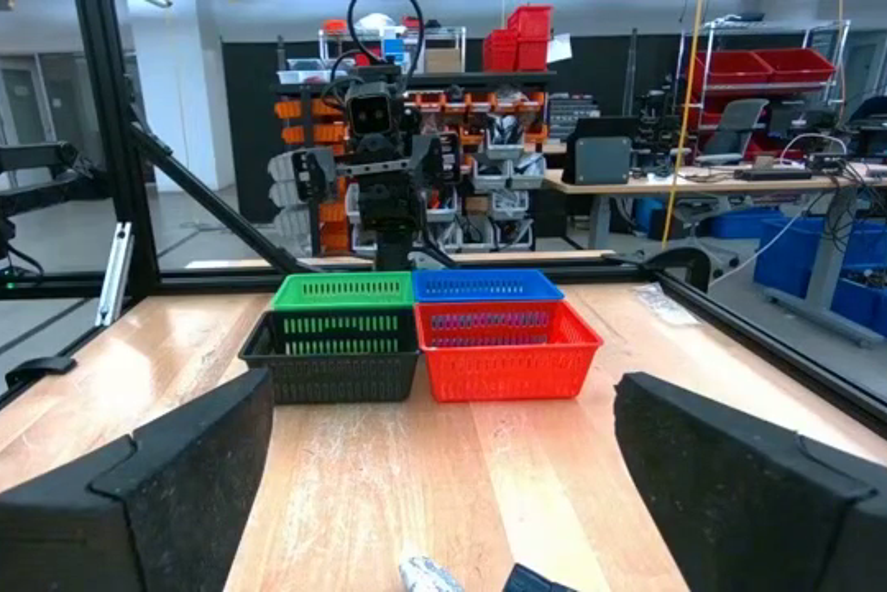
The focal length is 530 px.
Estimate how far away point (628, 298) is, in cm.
69.3
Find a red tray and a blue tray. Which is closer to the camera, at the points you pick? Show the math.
Red tray: pixel (508, 351), depth ≈ 43.0 cm
Blue tray: pixel (449, 285), depth ≈ 60.7 cm
Depths: 43.0 < 60.7
Closer: red tray
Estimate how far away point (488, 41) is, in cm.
218.9
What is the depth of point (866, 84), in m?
4.123
